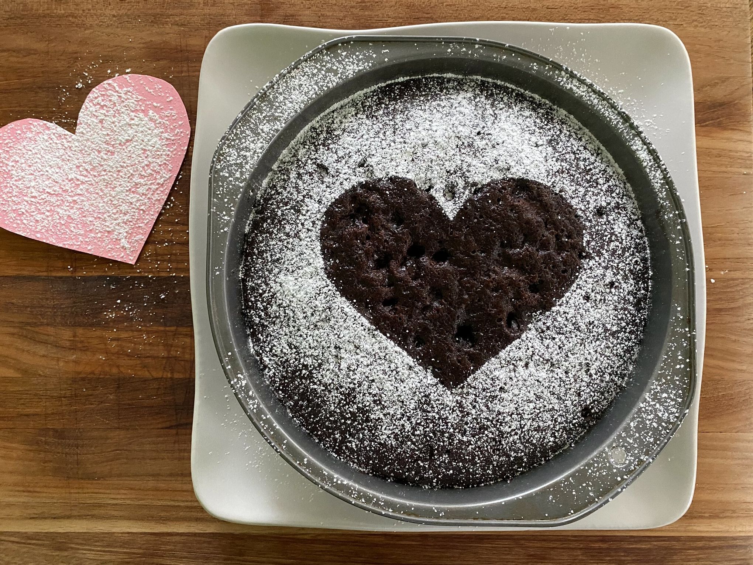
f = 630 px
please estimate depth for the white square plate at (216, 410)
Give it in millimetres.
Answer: 347 mm
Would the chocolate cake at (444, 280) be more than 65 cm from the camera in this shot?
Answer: No
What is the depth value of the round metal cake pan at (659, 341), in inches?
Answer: 12.8 in
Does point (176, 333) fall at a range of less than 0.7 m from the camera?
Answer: Yes
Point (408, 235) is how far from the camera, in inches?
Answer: 12.9 in
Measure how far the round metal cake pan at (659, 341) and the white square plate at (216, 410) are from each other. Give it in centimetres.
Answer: 23.9 cm
